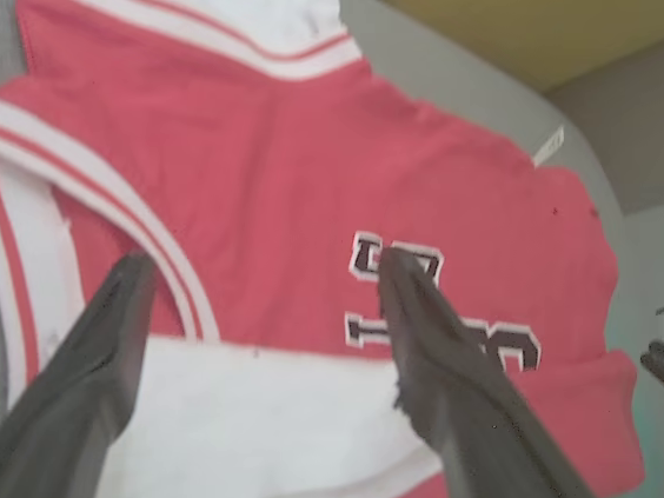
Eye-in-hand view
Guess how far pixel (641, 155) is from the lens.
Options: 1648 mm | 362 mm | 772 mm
772 mm
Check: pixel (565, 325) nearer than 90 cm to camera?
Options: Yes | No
Yes
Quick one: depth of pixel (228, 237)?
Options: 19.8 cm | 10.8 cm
19.8 cm
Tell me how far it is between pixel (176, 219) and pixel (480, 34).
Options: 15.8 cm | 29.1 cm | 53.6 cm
53.6 cm
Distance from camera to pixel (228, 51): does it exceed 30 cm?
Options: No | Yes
No
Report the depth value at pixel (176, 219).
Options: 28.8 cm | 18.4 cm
18.4 cm
